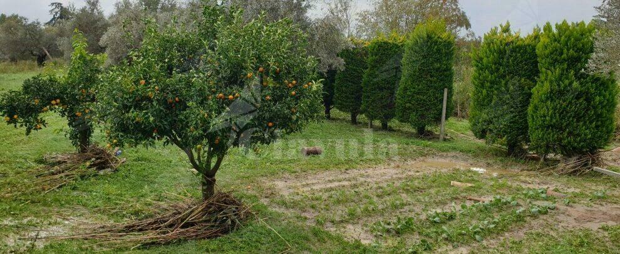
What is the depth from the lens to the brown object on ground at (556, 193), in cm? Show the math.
Edges: (546, 191), (564, 196)
Actual span across the view ≈ 29.4 cm
Apparent span = √((564 − 546)² + (196 − 191)²) = 19 px
Focal length ≈ 440 px
Depth = focal length × actual span ÷ apparent span = 440 × 29.4 ÷ 19 = 680.8 cm
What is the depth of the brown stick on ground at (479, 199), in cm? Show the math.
Edges: (465, 198), (489, 201)
Actual span across the view ≈ 35.1 cm
Apparent span = √((489 − 465)² + (201 − 198)²) = 24 px
Depth = focal length × actual span ÷ apparent span = 440 × 35.1 ÷ 24 = 643.5 cm
